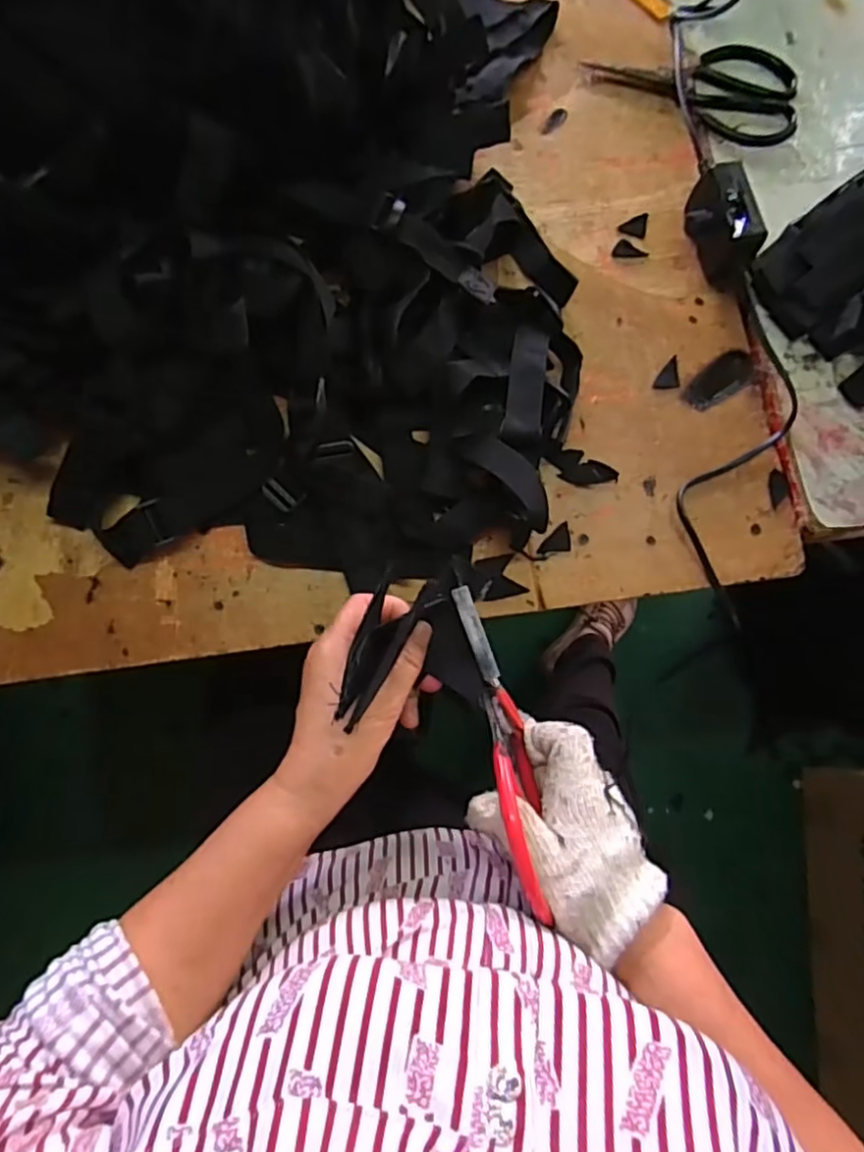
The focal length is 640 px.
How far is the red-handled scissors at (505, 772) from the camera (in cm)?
37.7
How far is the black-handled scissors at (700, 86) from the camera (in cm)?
53.5
